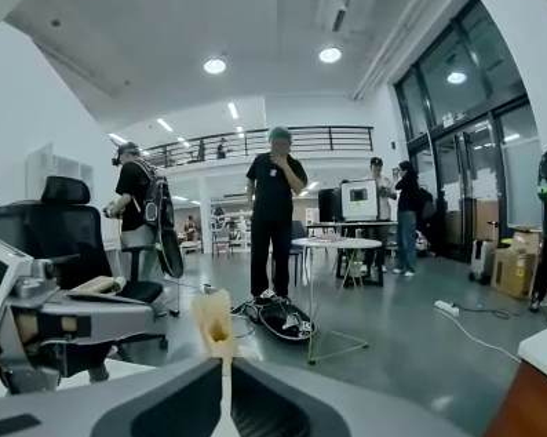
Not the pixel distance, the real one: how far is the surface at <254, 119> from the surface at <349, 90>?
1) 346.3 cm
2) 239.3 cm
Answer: 1
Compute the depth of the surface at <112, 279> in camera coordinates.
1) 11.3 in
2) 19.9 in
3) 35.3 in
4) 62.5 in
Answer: 3
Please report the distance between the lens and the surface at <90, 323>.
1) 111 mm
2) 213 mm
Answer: 1
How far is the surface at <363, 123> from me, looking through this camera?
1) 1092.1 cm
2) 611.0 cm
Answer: 2
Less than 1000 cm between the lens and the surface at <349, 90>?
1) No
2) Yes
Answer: 2
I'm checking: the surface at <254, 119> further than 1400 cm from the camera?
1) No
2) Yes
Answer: 1
